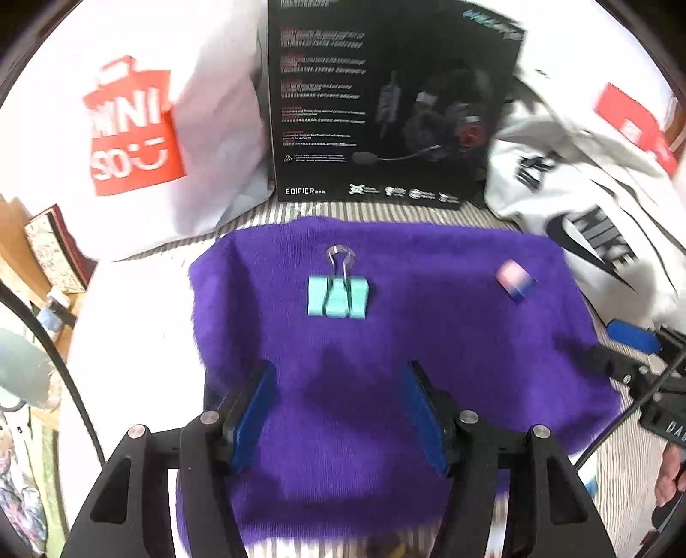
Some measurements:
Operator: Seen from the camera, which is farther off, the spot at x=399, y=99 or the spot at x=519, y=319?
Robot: The spot at x=519, y=319.
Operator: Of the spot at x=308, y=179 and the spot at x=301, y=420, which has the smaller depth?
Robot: The spot at x=301, y=420.
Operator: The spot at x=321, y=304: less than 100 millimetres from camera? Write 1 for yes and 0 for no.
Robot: 0
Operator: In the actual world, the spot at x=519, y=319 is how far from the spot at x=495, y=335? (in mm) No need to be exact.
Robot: 38 millimetres.
